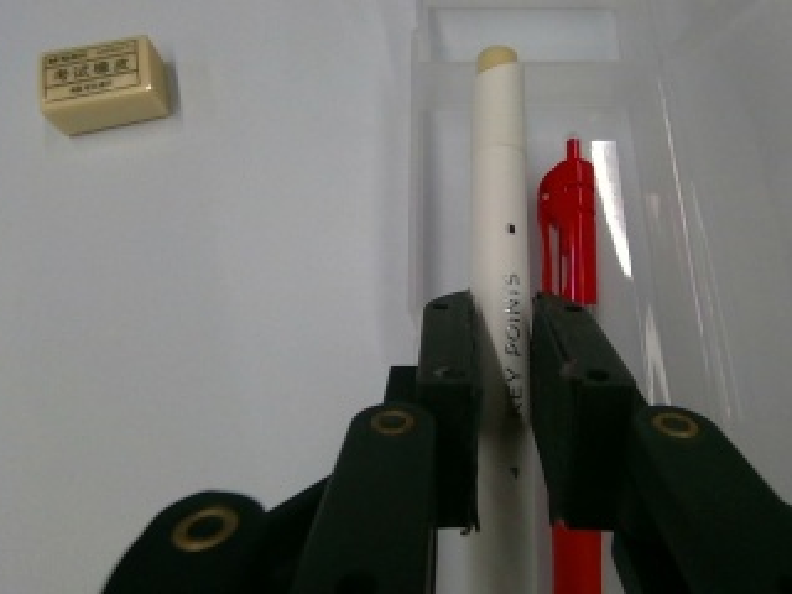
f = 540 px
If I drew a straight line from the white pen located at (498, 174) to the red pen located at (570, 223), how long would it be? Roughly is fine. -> 6 cm
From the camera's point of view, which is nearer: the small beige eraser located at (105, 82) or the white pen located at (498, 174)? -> the white pen
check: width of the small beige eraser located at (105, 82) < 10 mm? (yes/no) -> no
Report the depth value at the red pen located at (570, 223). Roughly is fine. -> 15 cm
